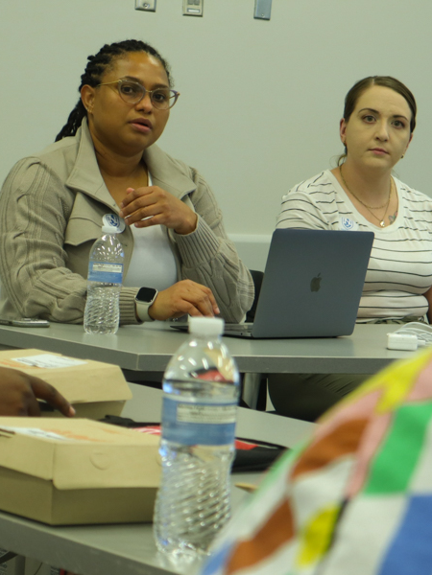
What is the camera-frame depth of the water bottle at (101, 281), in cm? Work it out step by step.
Edges: (110, 214), (99, 334)
True span parallel to the image plane ≈ 23.0 cm
Apparent span = √((110 − 99)² + (334 − 214)²) = 121 px
Focal length ≈ 2900 px
Depth = focal length × true span / apparent span = 2900 × 23.0 / 121 = 551.2 cm
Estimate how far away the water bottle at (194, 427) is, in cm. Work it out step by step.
Edges: (202, 316), (185, 569)
True span parallel to the image plane ≈ 32.5 cm
Apparent span = √((202 − 185)² + (569 − 316)²) = 254 px
Depth = focal length × true span / apparent span = 2900 × 32.5 / 254 = 371.1 cm
